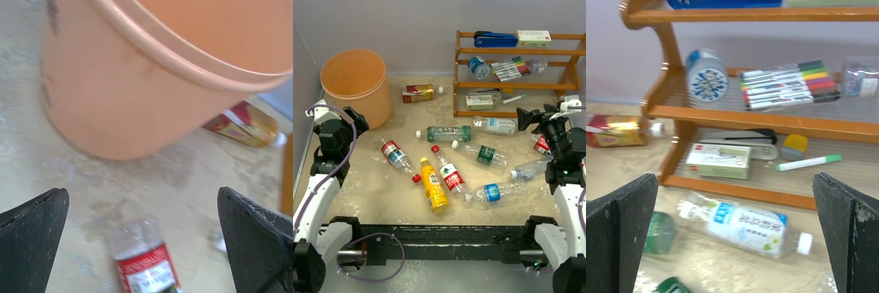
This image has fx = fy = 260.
The gap between the jaw tips and the red-labelled bottle located at (146, 271) is about 18 centimeters.
